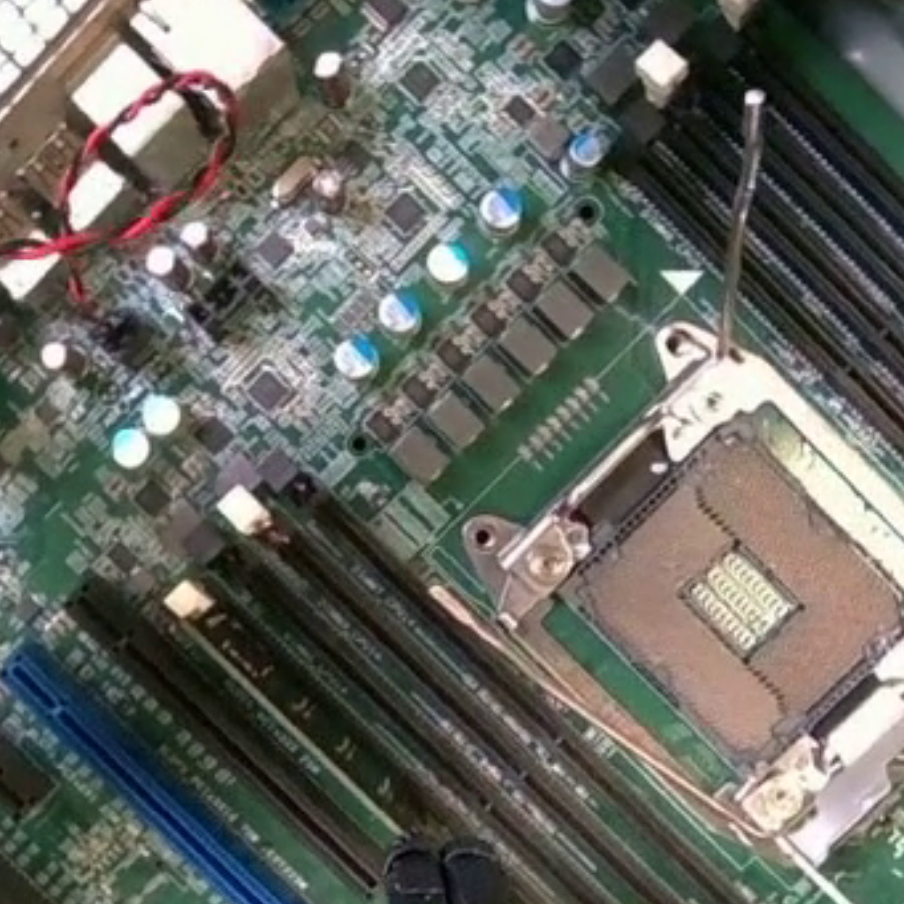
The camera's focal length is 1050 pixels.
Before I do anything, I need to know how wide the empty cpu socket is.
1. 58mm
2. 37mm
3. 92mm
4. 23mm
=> 1. 58mm
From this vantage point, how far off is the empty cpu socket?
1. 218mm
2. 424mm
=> 1. 218mm
